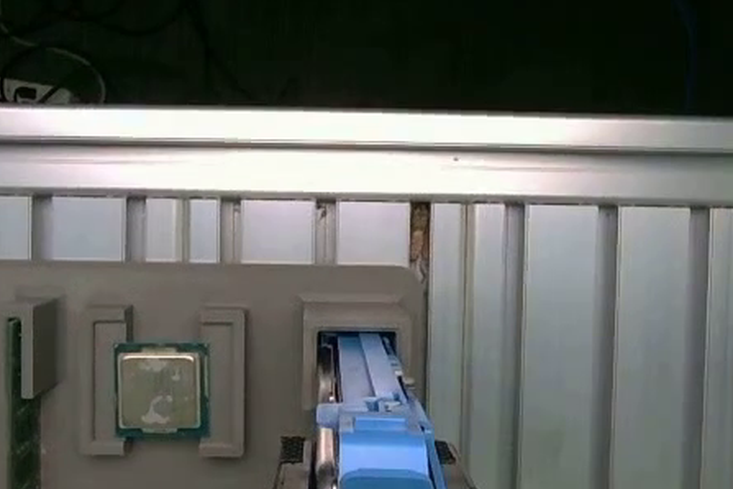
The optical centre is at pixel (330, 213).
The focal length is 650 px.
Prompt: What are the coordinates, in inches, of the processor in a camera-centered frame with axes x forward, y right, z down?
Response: 9.9, -2.6, 2.7

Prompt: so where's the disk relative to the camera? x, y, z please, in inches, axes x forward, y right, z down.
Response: 4.9, 0.4, 1.9

